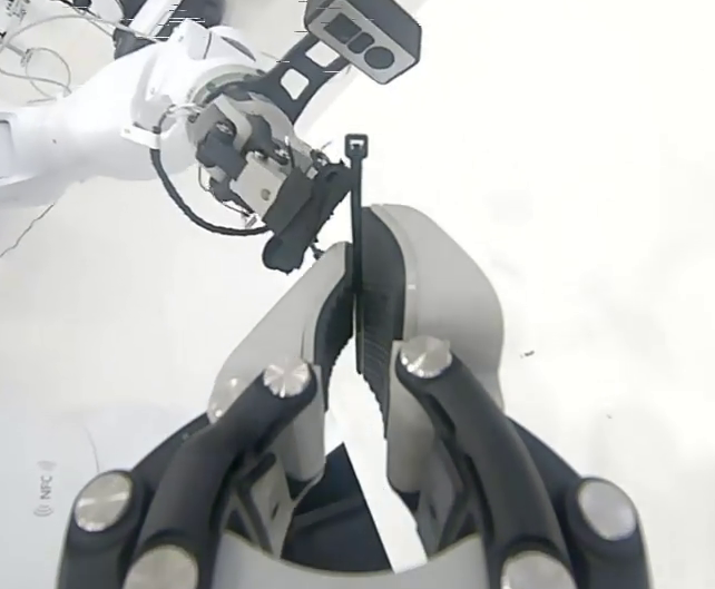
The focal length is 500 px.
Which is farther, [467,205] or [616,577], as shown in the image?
[467,205]

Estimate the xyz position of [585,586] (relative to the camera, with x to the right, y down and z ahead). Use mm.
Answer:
(28, 36, 67)

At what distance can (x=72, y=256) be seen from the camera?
10.077 ft

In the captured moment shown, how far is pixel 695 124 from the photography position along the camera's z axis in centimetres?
40.4

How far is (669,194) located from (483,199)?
0.166 metres

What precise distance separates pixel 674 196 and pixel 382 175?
31.5 centimetres

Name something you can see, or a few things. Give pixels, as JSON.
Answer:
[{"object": "zip tie", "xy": [356, 190]}]

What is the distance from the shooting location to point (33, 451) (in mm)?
382

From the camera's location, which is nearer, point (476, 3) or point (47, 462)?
point (47, 462)

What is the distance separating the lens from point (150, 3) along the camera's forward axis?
2569mm

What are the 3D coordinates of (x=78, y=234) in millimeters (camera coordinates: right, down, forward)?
(-1793, -405, 3137)

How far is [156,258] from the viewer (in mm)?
2419

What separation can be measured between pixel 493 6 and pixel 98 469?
0.639 metres

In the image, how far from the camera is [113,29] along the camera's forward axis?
108.20 inches

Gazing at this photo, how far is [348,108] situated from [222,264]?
4.883 ft

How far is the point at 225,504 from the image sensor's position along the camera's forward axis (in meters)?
0.072

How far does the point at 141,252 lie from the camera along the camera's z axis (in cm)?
251.9
